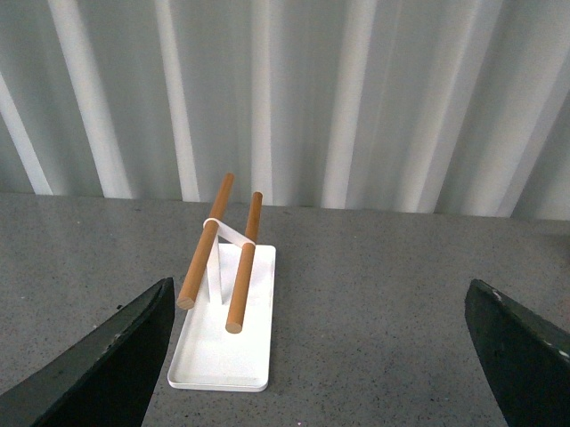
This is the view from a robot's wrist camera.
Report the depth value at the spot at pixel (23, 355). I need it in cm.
Seen from the camera, the spot at pixel (23, 355) lies at a depth of 39.4 centimeters.
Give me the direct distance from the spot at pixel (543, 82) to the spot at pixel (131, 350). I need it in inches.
Taking depth into account, the spot at pixel (543, 82) and the spot at pixel (131, 350) are 27.6 inches apart.
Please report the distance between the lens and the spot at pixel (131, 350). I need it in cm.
The depth of the spot at pixel (131, 350) is 7.6 centimeters.
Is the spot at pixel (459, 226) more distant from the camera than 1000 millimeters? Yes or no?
no
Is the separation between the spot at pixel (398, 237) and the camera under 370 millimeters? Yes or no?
no
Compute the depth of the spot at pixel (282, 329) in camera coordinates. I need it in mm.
The spot at pixel (282, 329) is at a depth of 441 millimeters.
